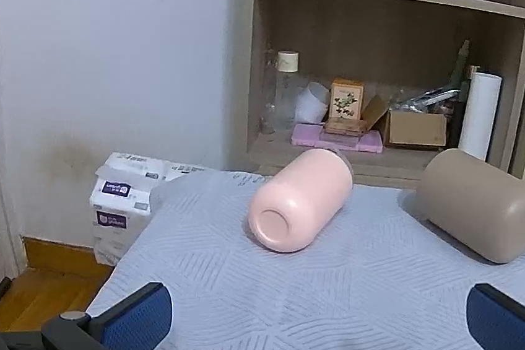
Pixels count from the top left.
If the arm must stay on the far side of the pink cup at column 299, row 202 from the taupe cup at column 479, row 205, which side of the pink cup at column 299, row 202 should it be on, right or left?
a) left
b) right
a)
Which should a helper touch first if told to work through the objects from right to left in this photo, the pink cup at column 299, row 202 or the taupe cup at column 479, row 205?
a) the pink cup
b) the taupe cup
b)
